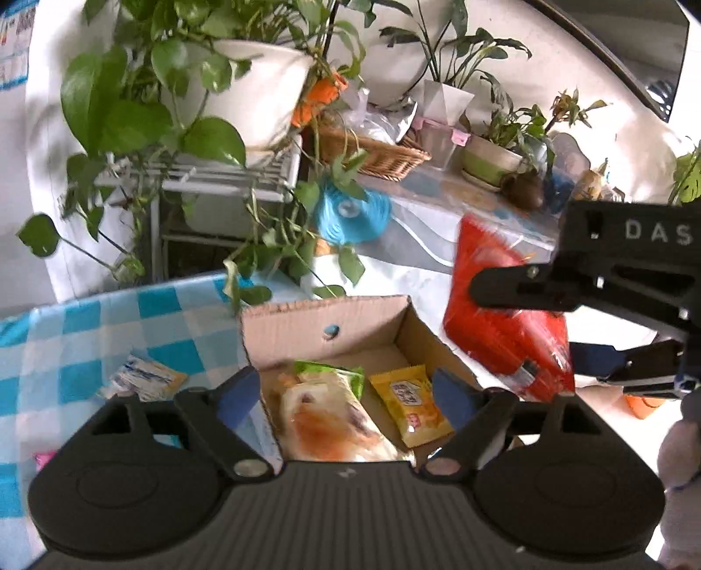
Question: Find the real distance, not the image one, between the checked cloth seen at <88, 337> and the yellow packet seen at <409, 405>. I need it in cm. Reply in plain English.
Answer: The distance of the checked cloth seen at <88, 337> from the yellow packet seen at <409, 405> is about 36.5 cm.

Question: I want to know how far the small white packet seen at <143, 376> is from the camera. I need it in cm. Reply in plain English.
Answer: The z-distance from the camera to the small white packet seen at <143, 376> is 25.7 cm.

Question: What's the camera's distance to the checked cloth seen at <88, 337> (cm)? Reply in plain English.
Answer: Seen from the camera, the checked cloth seen at <88, 337> lies at a depth of 29.0 cm.

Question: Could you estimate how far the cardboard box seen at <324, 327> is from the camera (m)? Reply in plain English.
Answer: The z-distance from the camera to the cardboard box seen at <324, 327> is 0.318 m.

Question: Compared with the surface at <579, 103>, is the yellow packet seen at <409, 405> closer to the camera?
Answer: yes

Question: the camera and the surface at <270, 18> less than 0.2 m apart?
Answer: no

